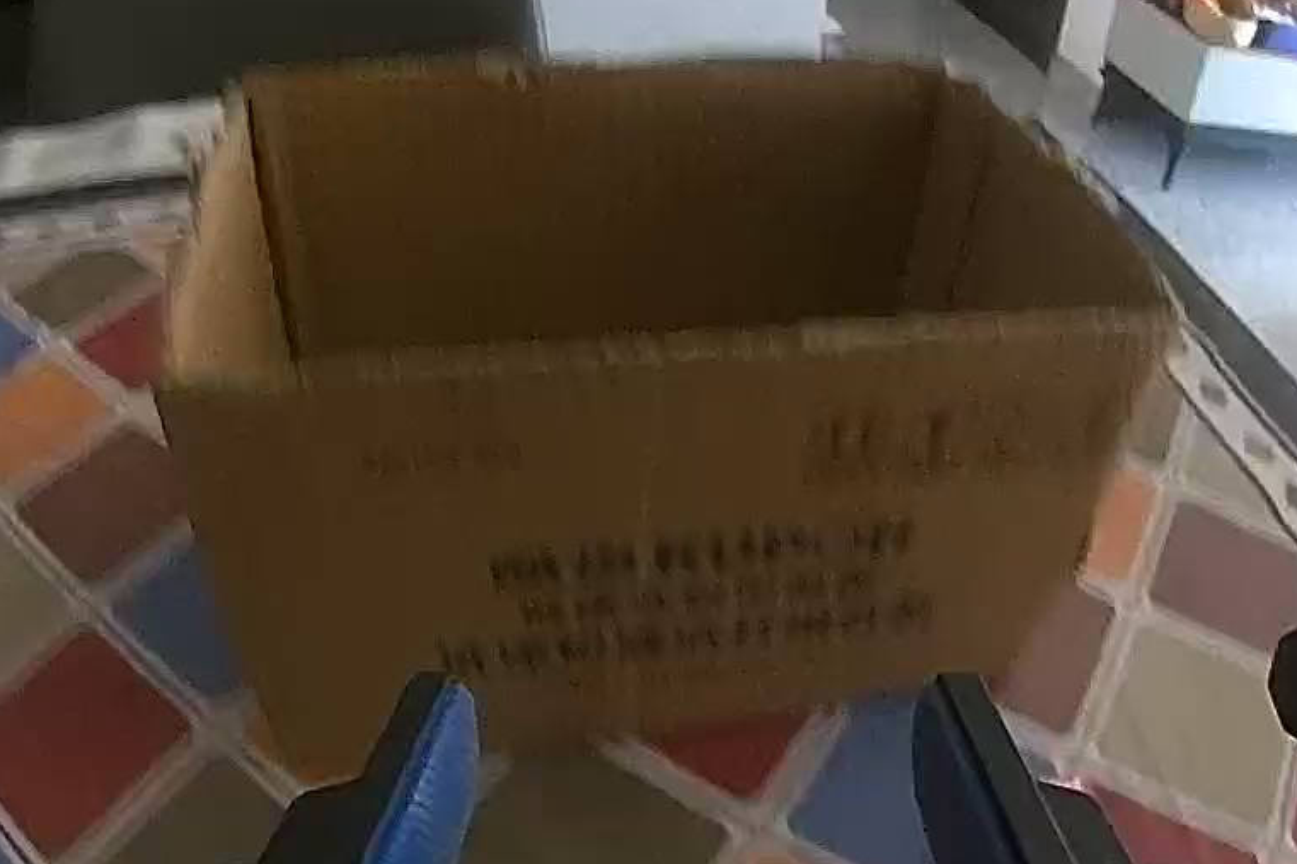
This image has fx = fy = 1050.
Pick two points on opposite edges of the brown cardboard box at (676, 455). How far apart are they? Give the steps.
True size ≈ 19.7 cm
Edges: (624, 66), (712, 716)
Size in pixels = √((712 − 624)² + (716 − 66)²) = 656 px
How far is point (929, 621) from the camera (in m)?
0.28
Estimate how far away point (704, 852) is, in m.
0.28
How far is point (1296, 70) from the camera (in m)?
2.06
